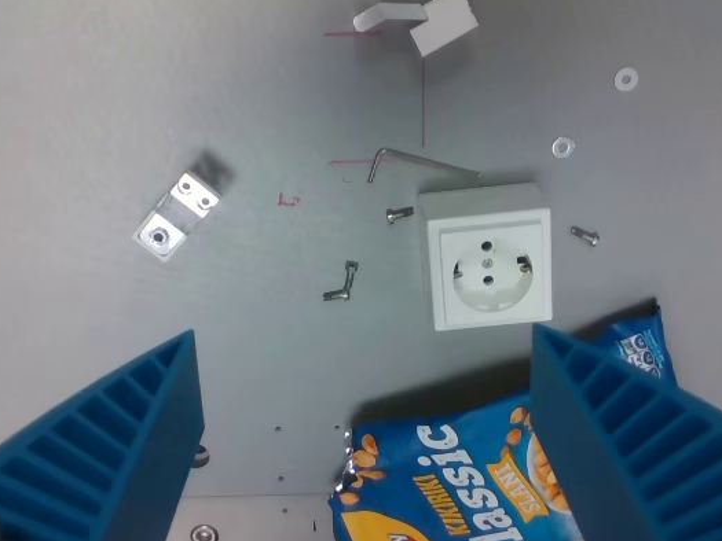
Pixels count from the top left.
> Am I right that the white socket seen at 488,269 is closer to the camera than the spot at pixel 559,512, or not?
Yes
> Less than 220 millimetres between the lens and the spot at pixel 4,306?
No
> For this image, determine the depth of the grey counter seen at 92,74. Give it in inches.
16.8 inches
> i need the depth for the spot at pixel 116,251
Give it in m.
0.465 metres
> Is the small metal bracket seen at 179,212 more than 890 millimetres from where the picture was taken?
No
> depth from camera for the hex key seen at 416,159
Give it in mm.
448 millimetres
